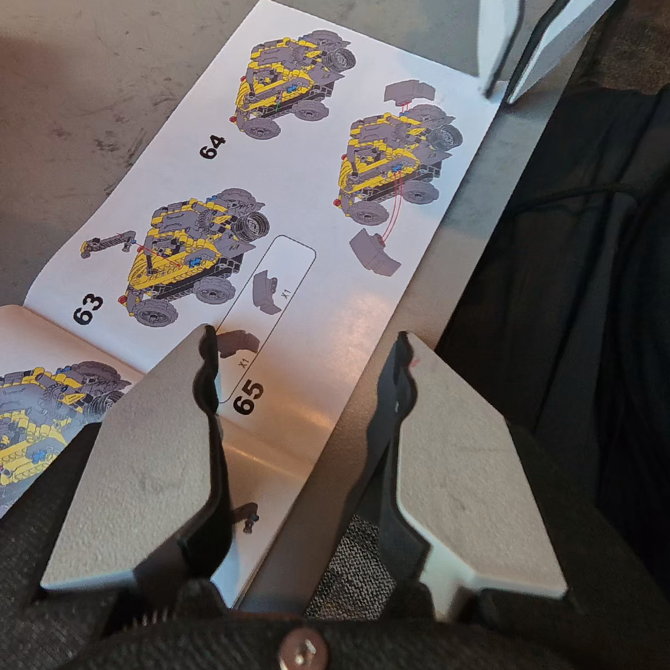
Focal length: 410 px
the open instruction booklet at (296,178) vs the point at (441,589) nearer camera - The point at (441,589)
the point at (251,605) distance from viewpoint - 12 cm
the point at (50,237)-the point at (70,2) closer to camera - The point at (50,237)
